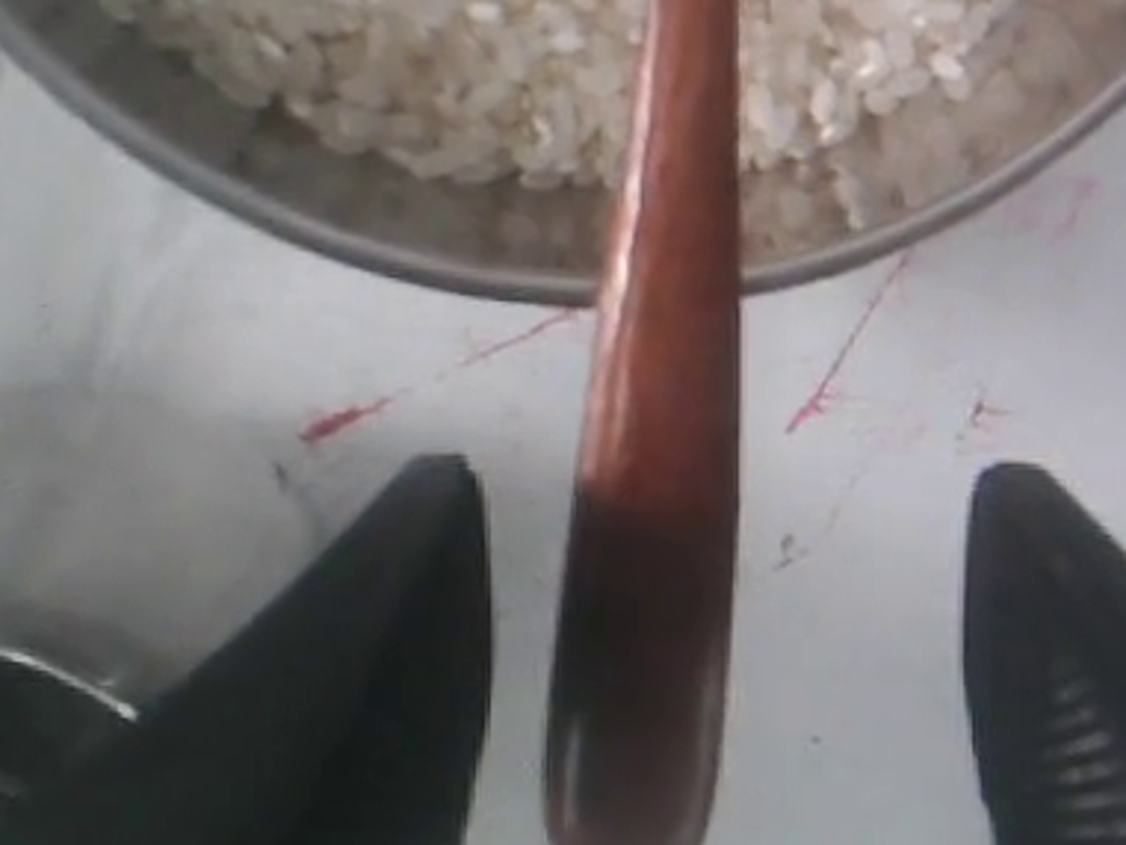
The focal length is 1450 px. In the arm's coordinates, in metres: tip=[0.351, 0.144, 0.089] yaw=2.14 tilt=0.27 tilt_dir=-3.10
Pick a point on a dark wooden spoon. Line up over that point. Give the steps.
Dark wooden spoon: at (636, 698)
Going straight down, the gripper lands at: (722, 628)
Offset right in the image ≈ -0.007 m
Offset up in the image ≈ -0.005 m
Image right, in the arm's axes = (cos(yaw), sin(yaw)) = (cos(2.14), sin(2.14)) = (-0.539, 0.842)
Image up, in the arm's axes = (-sin(yaw), cos(yaw)) = (-0.842, -0.539)
Move = offset right × image right + offset up × image up = -0.007 × (-0.539, 0.842) + (-0.005) × (-0.842, -0.539) = (0.008, -0.003) m
Goal = tip + move = (0.351, 0.144) + (0.008, -0.003) = (0.359, 0.141) m
Distance to move = √(0.008² + (-0.003)²) = 0.009 m
Lined up before moving (within 0.02 m)? 0.009 < 0.02, so yes
